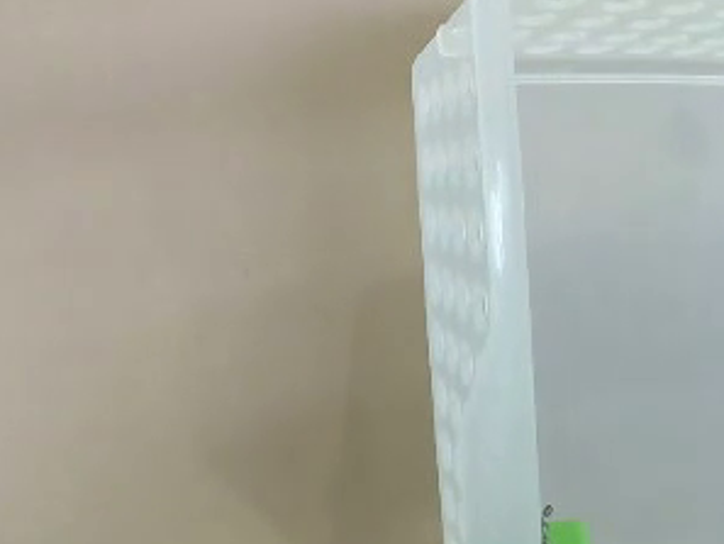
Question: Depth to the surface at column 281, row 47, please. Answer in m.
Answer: 0.228 meters

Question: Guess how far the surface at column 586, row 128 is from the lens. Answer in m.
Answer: 0.229 meters

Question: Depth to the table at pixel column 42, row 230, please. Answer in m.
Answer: 0.231 meters

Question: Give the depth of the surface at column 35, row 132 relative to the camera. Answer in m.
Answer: 0.228 meters

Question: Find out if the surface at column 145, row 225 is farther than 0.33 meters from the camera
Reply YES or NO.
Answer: NO

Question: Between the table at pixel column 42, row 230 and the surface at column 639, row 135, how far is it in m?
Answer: 0.164 meters

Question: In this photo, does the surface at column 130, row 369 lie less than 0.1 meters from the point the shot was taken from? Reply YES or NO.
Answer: NO

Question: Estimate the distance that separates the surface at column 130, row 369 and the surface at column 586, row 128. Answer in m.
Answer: 0.139 meters

